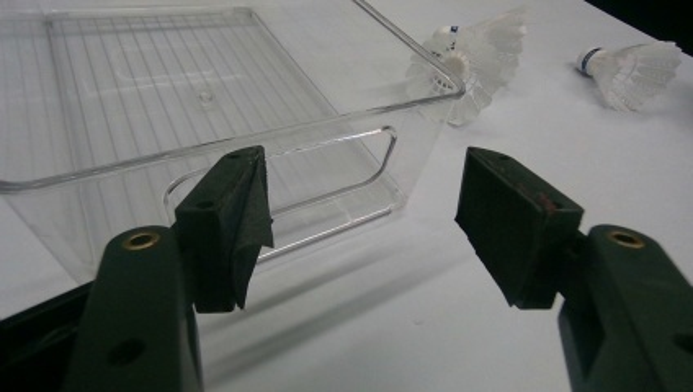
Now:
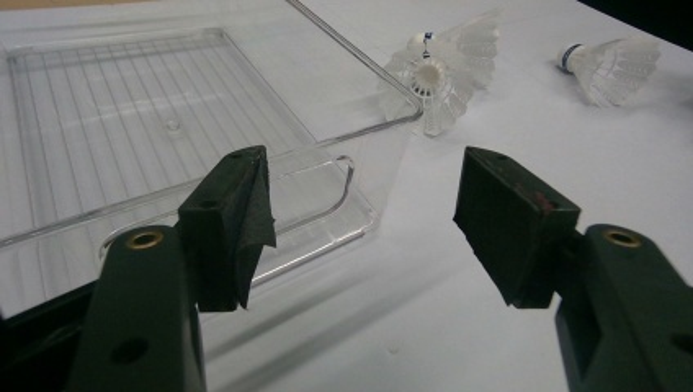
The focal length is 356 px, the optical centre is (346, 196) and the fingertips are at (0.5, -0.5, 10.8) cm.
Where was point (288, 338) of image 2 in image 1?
[316, 306]
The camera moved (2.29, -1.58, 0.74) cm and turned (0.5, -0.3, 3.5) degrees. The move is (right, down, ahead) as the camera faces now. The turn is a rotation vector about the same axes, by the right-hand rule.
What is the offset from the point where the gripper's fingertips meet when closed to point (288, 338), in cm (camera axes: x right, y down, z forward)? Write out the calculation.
In image 1: (316, 306)
Lens distortion: small
Corrected for the turn = (316, 306) rotated by (-0.5, 0.3, -3.5) degrees = (325, 311)
Disparity in x = 325 - 288 = 37 px
Pixels from centre = 325 - 346 = -21 px
Depth = (focal length * move right - pixels from centre * move ahead) / disparity = (356 * 2.29 - (-21) * 0.74) / 37 = (815.24 - (-15.54)) / 37 = 830.78 / 37 = 22.5 cm
Right of the camera = (x - centre x) * depth / focal length = (288 - 346) * 22.5 / 356 = -3.7 cm
Down from the camera = (y - centre y) * depth / focal length = (338 - 196) * 22.5 / 356 = 9.0 cm
Offset = (right, down, depth) - fingertips = (-3.7, 9.0, 22.5) - (0.5, -0.5, 10.8) = (-4.2, 9.5, 11.7) cm
Between the fingers? no
